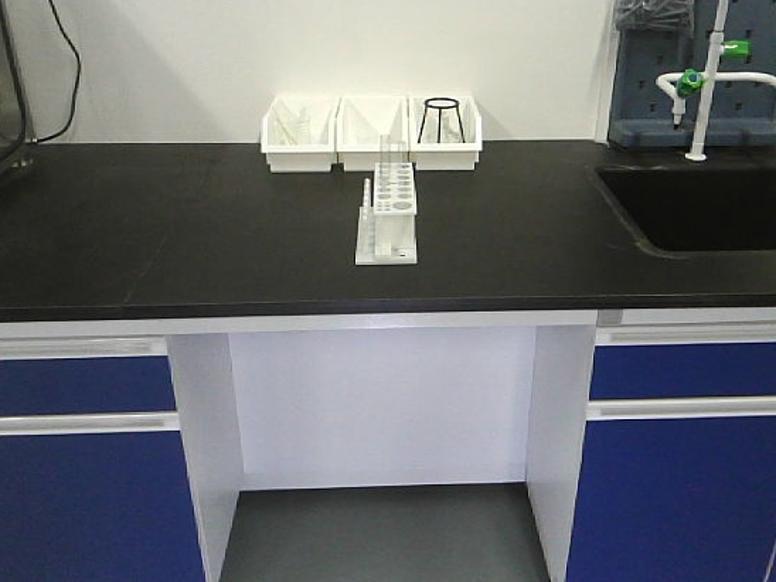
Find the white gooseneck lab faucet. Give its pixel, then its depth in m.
(698, 84), 1.503 m
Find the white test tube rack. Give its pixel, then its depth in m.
(385, 231), 1.149 m
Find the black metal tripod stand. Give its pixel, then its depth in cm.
(455, 105), 164.1 cm
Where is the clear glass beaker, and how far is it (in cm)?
(299, 116), 163.2 cm
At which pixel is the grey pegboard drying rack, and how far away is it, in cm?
(722, 78), 154.4 cm
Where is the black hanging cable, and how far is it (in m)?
(65, 17), 1.561 m
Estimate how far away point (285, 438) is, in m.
1.60
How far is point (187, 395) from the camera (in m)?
1.17
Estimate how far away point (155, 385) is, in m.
1.12
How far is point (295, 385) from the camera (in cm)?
153.9
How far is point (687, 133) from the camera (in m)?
1.61
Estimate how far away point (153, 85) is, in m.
1.64
